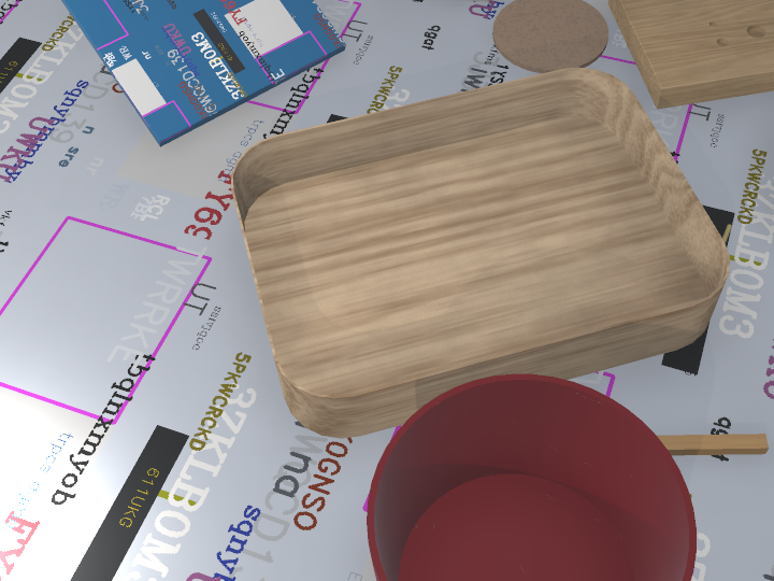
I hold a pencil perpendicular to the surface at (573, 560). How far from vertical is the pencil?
0°

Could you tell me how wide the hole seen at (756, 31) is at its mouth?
0.6 inches

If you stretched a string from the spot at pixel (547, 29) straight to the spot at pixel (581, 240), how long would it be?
8.3 inches

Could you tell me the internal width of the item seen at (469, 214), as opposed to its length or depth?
8.2 inches

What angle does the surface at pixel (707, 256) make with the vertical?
0°

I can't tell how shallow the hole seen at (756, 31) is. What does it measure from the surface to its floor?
0.2 inches

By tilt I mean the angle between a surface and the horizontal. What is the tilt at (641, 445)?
89°

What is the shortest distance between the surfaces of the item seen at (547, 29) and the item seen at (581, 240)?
1.8 inches

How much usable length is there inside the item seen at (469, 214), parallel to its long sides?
11.0 inches

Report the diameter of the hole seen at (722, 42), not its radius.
0.3 inches

